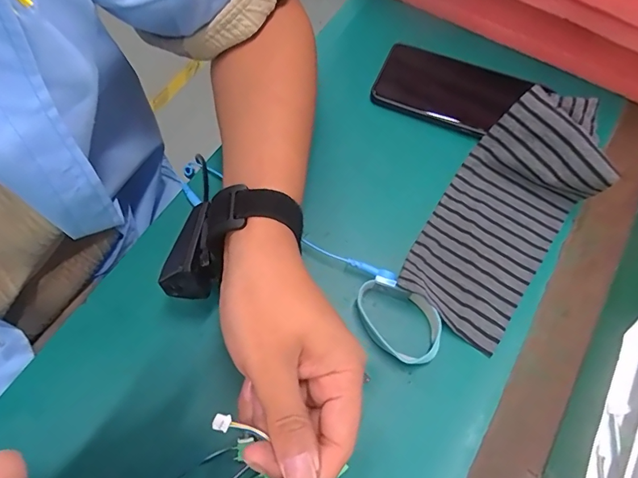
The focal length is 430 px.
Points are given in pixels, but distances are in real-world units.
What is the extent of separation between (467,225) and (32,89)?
32.3 centimetres

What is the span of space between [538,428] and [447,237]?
15.5cm

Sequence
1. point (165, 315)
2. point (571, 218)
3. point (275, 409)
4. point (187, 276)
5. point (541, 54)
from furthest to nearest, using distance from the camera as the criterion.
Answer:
point (541, 54) > point (571, 218) > point (165, 315) > point (187, 276) > point (275, 409)

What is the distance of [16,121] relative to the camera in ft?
0.755

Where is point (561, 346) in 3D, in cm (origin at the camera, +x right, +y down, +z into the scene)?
(18.7, 8.3, 33.2)

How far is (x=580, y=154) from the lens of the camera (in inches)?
13.27

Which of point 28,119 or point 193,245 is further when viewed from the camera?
point 193,245

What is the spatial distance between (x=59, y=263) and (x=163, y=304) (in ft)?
0.354

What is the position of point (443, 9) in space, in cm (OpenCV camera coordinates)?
(13.3, -24.4, 45.5)

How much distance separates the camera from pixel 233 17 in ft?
1.014

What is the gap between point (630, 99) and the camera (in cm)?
43.0

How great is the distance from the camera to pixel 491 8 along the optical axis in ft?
1.386

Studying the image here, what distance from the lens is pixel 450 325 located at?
32.7 cm

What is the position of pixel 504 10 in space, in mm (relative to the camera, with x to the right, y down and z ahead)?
(180, -222, 416)

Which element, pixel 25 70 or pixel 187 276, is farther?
pixel 187 276

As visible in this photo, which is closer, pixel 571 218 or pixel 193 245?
pixel 193 245

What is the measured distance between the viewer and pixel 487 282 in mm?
347

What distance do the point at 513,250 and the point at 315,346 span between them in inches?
8.62

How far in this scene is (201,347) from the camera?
323 mm

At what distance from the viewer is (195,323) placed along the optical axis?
32.9cm

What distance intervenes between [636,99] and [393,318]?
33.8 cm

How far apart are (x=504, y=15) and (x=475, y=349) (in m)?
0.325

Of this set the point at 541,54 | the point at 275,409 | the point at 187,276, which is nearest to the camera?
the point at 275,409
